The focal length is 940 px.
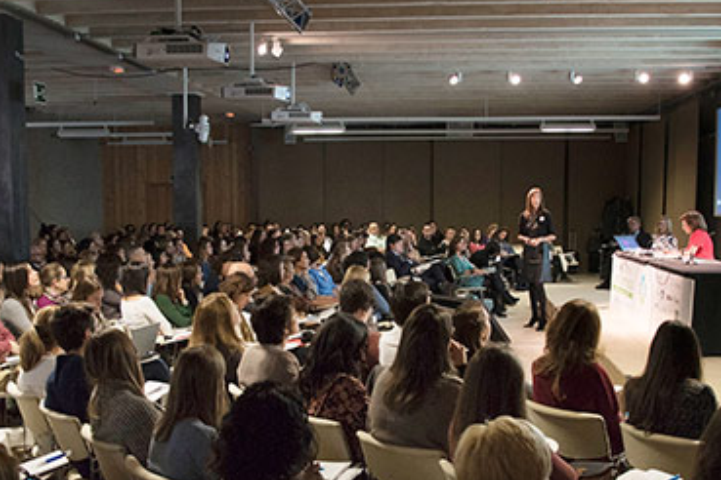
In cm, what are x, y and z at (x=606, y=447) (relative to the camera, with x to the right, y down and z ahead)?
(105, 89, 393)

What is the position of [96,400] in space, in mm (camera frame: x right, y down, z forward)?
(-1074, 656, 3766)

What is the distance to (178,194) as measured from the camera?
16551mm

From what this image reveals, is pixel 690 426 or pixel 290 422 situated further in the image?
pixel 690 426

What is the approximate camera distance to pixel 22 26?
915 cm

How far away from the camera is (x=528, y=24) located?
9.84 meters

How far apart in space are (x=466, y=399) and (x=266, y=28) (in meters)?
7.51

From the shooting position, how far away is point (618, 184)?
21.6 m

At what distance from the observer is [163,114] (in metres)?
20.0

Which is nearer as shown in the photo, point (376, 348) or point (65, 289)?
point (376, 348)

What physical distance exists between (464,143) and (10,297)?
16.0 meters

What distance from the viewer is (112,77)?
14.6m

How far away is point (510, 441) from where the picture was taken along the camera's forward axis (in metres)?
2.11

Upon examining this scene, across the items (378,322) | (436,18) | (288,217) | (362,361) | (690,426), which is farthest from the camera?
(288,217)

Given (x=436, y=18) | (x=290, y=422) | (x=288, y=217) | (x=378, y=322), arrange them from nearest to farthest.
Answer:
(x=290, y=422) < (x=378, y=322) < (x=436, y=18) < (x=288, y=217)

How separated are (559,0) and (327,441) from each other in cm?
579

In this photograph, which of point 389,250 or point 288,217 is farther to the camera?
point 288,217

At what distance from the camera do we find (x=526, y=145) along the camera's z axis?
21815 mm

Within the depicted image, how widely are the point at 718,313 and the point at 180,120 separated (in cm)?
1061

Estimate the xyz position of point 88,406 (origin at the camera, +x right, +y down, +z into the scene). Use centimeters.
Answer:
(-118, 72, 401)

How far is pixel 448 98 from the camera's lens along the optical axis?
56.1 ft

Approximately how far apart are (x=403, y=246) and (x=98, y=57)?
5.11 metres

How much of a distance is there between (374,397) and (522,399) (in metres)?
0.88
